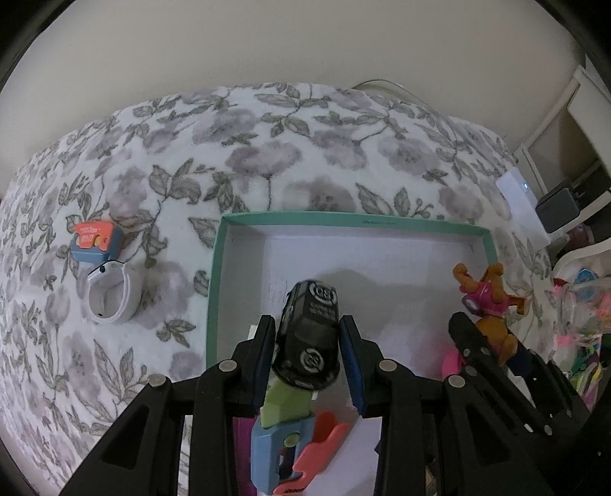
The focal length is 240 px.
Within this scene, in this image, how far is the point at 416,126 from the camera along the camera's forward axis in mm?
244

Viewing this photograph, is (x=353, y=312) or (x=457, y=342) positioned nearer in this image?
(x=457, y=342)

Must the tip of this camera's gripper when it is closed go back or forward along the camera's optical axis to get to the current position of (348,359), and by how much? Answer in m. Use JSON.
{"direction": "back", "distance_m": 0.038}

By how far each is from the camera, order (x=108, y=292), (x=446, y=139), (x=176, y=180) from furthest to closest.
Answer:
(x=446, y=139) → (x=176, y=180) → (x=108, y=292)

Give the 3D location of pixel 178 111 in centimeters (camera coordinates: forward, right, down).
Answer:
(23.5, -17.0, -20.3)

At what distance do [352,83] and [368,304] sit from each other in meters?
0.32

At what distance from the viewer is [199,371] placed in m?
0.15

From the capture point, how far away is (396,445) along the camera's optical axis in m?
0.04

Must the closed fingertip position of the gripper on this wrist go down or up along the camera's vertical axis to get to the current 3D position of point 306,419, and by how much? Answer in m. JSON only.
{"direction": "down", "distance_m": 0.053}

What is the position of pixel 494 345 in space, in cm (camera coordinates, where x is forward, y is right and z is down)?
(10.5, 12.1, 5.4)

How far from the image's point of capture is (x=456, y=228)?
16.9cm

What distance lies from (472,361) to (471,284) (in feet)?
0.22

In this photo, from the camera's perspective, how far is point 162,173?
200 mm

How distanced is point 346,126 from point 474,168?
17.9 centimetres

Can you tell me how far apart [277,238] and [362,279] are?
72 mm

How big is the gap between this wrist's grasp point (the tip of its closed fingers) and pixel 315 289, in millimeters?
20

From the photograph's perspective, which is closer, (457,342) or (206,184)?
(457,342)

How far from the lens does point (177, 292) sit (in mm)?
165

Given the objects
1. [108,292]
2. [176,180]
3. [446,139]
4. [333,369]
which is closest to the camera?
[333,369]

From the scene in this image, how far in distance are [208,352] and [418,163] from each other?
0.26 metres

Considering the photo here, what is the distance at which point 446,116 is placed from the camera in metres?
0.27

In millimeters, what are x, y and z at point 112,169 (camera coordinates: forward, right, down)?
(202, -240, -115)

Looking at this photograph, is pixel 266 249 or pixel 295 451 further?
pixel 266 249

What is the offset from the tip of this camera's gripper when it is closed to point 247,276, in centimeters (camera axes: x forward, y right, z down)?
(3.9, -4.2, -2.4)

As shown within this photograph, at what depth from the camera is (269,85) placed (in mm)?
254

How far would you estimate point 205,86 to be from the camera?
26.1cm

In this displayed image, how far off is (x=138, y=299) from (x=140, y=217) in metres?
0.08
